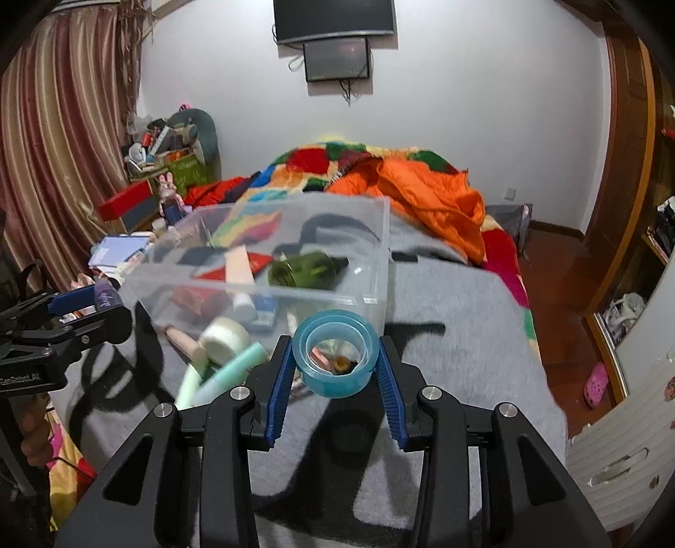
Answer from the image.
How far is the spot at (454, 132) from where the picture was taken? 138.7 centimetres
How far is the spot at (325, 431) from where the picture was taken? 15.5 centimetres
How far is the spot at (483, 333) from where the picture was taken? 20.6 centimetres
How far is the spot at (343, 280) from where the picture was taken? 28.5 centimetres
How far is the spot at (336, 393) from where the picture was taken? 10.4 centimetres
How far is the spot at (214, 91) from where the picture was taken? 140.2 centimetres
